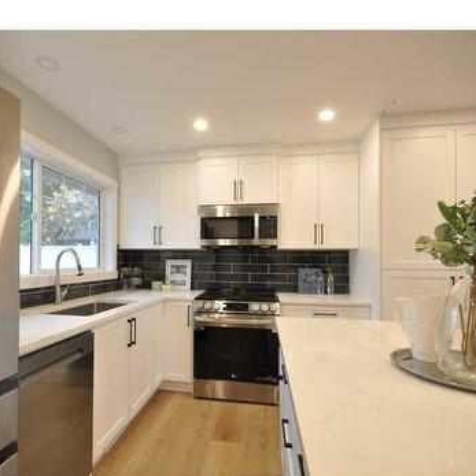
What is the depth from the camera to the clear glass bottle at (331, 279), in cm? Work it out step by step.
Opposite edges: (330, 268), (330, 295)
True size parallel to the image plane ~ 27.9 cm
Apparent size = 295 - 268 = 27 px
Focal length ~ 290 px
Depth = focal length * true size / apparent size = 290 * 27.9 / 27 = 299.7 cm
